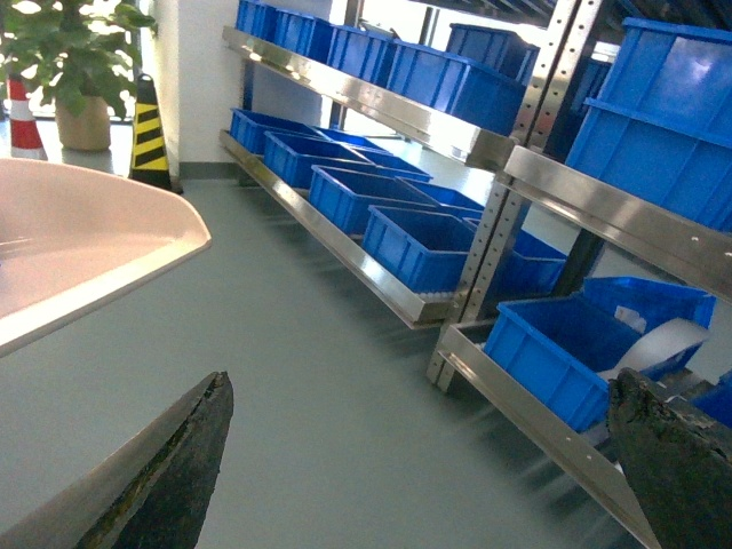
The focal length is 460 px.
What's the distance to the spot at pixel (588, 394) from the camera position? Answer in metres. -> about 1.051 m
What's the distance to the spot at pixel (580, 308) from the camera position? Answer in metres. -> about 1.516 m
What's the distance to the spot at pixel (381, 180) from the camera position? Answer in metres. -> about 2.118 m
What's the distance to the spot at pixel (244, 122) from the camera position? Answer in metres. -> about 2.349 m
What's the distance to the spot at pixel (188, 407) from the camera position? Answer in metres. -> about 0.084 m
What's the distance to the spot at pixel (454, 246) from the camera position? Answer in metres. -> about 1.924 m
